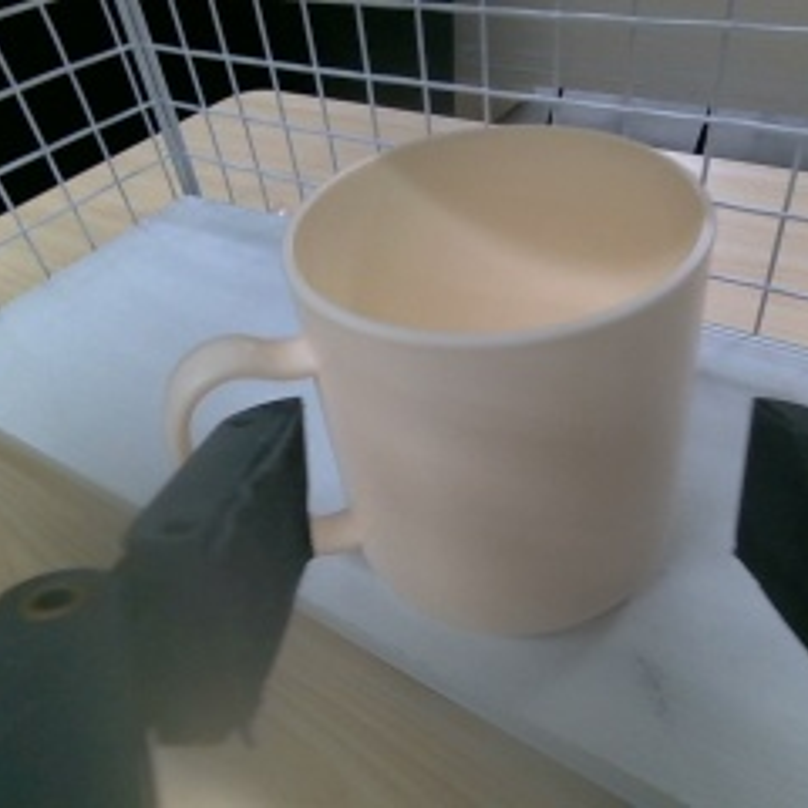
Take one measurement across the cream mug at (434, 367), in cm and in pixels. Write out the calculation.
Real size ≈ 11.0 cm
Edge pixels: (397, 591), (473, 133)
Apparent size = sqrt((473 - 397)^2 + (591 - 133)^2) = 464 px
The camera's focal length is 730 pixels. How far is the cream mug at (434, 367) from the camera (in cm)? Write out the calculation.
Distance = focal length * real size / apparent size = 730 * 11.0 / 464 = 17.3 cm
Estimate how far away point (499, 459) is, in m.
0.131
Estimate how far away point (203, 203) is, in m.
0.365
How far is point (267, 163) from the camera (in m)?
0.415
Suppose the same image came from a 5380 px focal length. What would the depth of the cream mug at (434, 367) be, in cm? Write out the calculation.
Distance = focal length * real size / apparent size = 5380 * 11.0 / 464 = 127.5 cm
